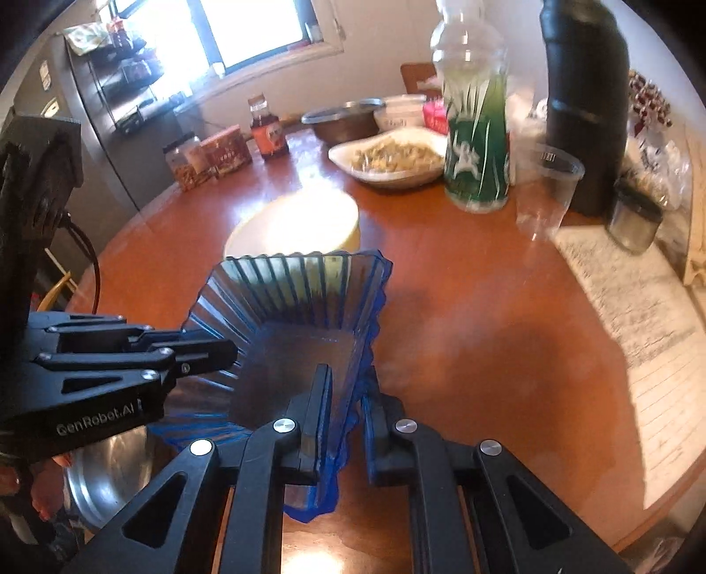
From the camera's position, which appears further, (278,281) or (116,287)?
(116,287)

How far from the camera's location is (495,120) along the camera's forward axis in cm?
16.6

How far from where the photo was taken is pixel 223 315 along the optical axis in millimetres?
161

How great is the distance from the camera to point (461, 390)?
0.467ft

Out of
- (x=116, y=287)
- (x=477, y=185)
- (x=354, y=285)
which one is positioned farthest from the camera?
(x=116, y=287)

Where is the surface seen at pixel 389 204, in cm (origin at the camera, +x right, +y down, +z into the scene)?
(4.4, -10.5, 28.0)

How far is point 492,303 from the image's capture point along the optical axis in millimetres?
174

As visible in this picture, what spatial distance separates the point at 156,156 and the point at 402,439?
1.426m

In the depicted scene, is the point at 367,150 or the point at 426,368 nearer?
the point at 426,368

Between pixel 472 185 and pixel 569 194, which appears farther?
pixel 472 185

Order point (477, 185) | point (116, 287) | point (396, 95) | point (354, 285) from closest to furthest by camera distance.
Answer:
point (354, 285)
point (477, 185)
point (116, 287)
point (396, 95)

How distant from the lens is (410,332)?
0.176 meters

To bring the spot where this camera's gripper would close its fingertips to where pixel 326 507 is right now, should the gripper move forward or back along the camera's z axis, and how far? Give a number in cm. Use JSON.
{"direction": "back", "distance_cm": 4.6}

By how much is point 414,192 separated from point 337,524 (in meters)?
0.311

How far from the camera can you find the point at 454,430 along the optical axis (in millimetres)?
129

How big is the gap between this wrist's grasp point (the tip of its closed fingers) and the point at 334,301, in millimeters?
47

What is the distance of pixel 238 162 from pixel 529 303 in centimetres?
59.0

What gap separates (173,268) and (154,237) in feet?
0.604

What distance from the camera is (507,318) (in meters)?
0.163

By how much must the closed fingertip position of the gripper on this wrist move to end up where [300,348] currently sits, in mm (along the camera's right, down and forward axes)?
(-31, -8, 35)

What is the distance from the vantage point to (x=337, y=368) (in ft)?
0.493

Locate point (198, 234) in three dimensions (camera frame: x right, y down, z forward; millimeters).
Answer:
(-223, -100, 352)

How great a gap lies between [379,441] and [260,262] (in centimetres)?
12.4

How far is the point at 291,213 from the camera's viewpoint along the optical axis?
8.73 inches

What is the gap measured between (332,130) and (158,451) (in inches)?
20.68

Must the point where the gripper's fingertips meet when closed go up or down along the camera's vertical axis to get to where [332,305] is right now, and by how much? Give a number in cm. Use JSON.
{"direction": "up", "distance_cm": 3.4}

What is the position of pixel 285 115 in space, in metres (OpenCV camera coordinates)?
(-0.310, -0.922, 1.090)
